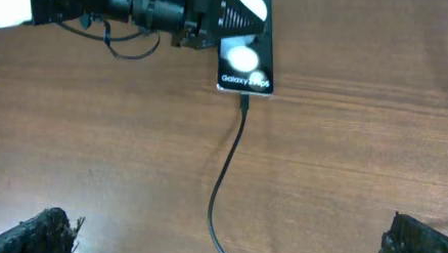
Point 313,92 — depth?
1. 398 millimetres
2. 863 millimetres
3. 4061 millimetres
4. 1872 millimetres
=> 1.
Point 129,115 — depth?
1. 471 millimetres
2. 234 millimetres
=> 1.
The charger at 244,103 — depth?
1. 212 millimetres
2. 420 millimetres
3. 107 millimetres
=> 2.
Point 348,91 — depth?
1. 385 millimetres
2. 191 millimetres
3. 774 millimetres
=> 1.
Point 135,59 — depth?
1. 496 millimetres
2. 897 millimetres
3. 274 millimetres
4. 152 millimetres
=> 1.
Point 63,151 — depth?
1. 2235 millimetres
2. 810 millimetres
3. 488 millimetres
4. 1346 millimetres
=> 3.
